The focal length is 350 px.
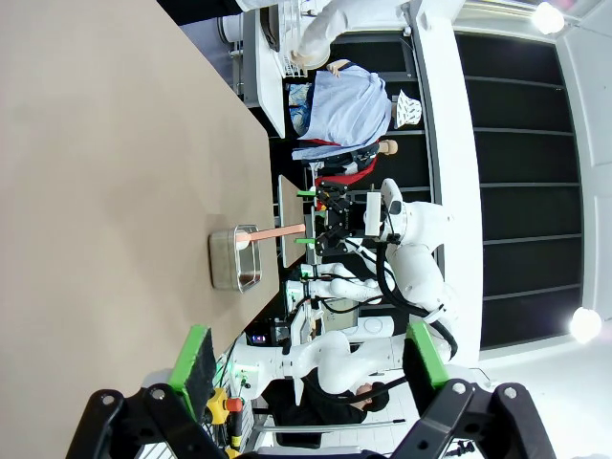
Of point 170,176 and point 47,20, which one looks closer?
point 47,20

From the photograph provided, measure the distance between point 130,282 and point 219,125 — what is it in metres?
0.450

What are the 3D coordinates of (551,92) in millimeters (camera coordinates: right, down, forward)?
(3744, -2168, 4024)

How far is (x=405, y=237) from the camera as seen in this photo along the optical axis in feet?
2.253

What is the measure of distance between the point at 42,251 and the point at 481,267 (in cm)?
493.3

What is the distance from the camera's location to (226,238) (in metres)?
0.606

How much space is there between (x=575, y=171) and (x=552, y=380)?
3040mm

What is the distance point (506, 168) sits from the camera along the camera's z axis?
423.1 cm

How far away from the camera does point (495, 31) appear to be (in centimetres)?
397.9

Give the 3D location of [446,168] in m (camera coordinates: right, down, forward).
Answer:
(1.884, -0.882, 4.332)

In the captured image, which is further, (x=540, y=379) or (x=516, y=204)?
(x=516, y=204)

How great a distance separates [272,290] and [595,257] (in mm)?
5133

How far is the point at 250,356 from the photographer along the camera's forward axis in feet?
3.568

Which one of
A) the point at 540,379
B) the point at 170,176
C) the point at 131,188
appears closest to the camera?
the point at 131,188

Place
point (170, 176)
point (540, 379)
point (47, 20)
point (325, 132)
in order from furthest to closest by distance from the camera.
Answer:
point (540, 379) → point (325, 132) → point (170, 176) → point (47, 20)

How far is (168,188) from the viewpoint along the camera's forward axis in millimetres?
478

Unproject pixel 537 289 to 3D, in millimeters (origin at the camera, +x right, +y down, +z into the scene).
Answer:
(3438, 804, 4291)

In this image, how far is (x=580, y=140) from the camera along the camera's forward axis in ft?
12.786

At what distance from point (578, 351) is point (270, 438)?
16.592 feet

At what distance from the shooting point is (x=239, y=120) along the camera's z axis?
874 millimetres

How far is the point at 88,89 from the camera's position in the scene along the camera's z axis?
0.289m

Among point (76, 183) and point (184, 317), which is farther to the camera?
point (184, 317)

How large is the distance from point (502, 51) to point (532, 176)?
1930 mm
